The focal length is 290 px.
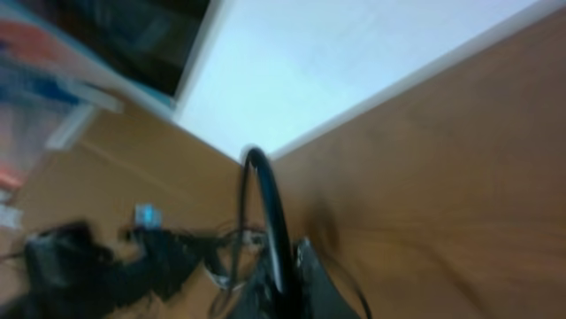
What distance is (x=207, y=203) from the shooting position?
1067mm

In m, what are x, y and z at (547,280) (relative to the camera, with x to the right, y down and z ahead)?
(0.205, 0.094, 0.219)

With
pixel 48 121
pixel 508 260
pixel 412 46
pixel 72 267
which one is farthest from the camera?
pixel 48 121

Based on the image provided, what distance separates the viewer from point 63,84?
0.92 meters

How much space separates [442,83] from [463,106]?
0.08m

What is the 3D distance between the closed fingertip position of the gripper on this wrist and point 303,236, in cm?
47.5

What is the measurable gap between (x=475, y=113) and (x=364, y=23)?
22.5 cm

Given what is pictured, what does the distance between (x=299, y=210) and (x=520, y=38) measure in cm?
46.0

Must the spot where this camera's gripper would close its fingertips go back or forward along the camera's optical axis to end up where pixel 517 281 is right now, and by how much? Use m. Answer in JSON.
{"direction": "forward", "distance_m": 0.139}

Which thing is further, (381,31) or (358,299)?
(381,31)

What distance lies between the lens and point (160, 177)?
1005 mm

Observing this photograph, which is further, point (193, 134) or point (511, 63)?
point (193, 134)

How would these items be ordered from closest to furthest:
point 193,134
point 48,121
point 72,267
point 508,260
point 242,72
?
point 508,260 → point 72,267 → point 242,72 → point 48,121 → point 193,134

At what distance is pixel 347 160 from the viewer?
0.57 metres

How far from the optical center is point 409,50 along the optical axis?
474 millimetres

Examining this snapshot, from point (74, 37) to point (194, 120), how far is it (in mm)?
468

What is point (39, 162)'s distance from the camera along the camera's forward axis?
851 millimetres

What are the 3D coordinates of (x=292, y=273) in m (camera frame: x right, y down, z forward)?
(0.003, 0.029, 0.073)

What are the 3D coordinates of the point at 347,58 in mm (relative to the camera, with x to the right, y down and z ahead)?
(126, -187, 542)

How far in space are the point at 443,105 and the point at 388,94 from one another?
0.504 feet

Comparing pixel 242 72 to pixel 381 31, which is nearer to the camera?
pixel 381 31

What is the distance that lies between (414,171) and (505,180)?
121 millimetres

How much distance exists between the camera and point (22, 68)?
2.862ft

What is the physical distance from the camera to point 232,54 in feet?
2.20

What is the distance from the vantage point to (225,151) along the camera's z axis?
3.747 feet

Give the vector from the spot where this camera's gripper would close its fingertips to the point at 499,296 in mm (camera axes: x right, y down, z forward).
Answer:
(184, 81, 144)

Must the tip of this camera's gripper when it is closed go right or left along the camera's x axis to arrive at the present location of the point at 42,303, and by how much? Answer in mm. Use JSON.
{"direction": "left", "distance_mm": 252}
